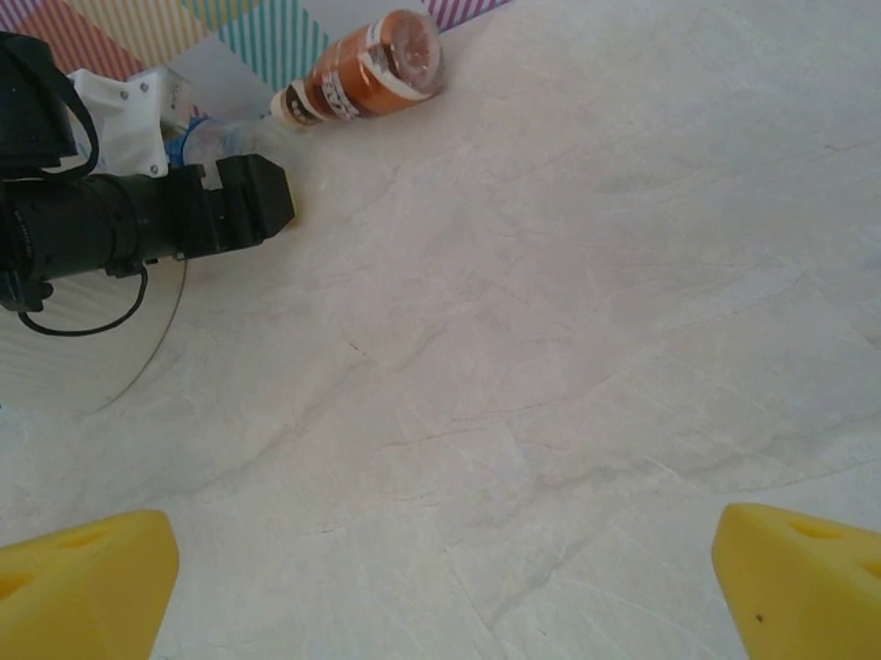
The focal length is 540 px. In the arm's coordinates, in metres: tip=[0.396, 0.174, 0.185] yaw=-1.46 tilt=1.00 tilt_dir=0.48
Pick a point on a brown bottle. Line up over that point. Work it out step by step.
Brown bottle: pixel (383, 69)
Going straight down, the gripper lands at: (643, 565)
Gap right in the image ≈ -0.102 m
Gap up in the image ≈ 0.303 m
Image right, in the arm's axes = (cos(yaw), sin(yaw)) = (cos(-1.46), sin(-1.46)) = (0.111, -0.994)
Image up, in the arm's axes = (-sin(yaw), cos(yaw)) = (0.994, 0.111)
Move = gap right × image right + gap up × image up = -0.102 × (0.111, -0.994) + 0.303 × (0.994, 0.111) = (0.290, 0.135) m
Goal = tip + move = (0.396, 0.174) + (0.290, 0.135) = (0.686, 0.309) m
Distance to move = √(0.290² + 0.135²) = 0.320 m
Already lined up (within 0.02 m)? 0.320 ≥ 0.02, so no
